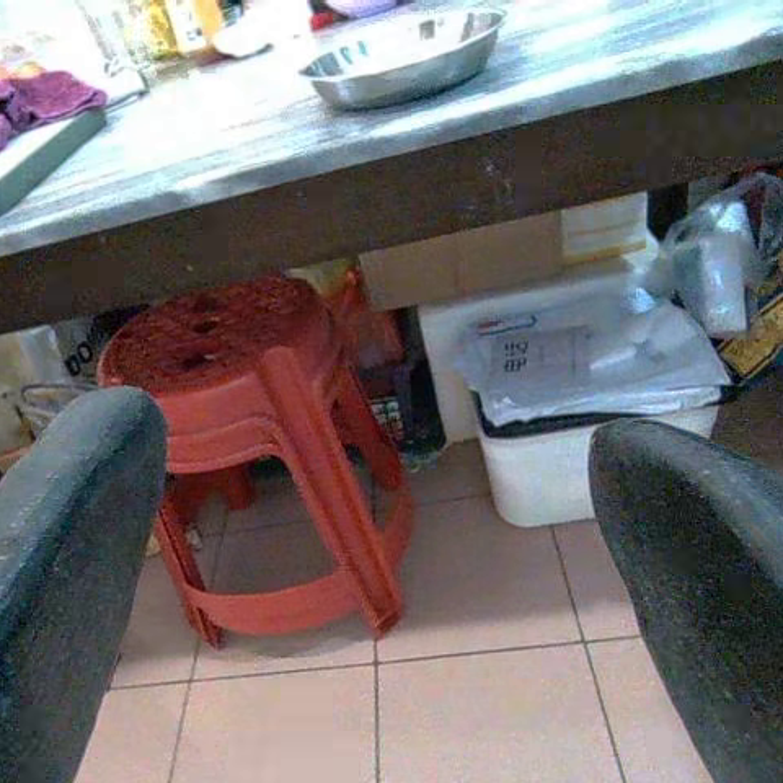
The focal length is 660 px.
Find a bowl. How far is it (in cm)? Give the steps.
Position in the image: (410, 72)
Endpoints: (309, 81), (496, 35)
Apparent size = √((496 - 309)² + (81 - 35)²) = 193 px
Real size ≈ 13.2 cm
Distance from the camera = focal length × real size / apparent size = 660 × 13.2 / 193 = 45.1 cm
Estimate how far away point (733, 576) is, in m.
0.07
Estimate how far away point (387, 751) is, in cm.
84.4
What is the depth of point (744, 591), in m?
0.07
